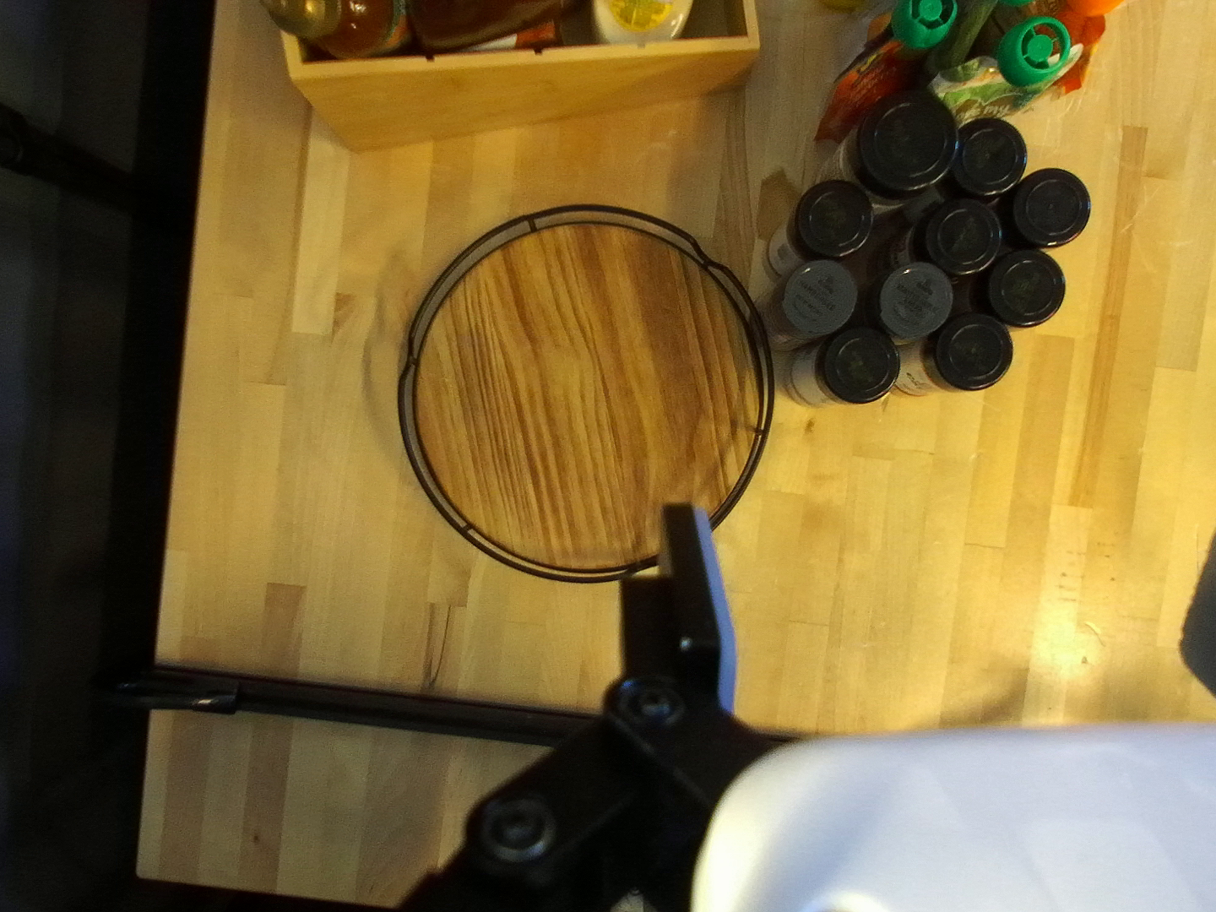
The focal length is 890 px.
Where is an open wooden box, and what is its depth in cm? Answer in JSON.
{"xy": [524, 102], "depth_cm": 56.5}
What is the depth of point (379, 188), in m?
0.607
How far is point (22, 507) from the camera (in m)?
0.682
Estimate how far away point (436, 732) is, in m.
0.607
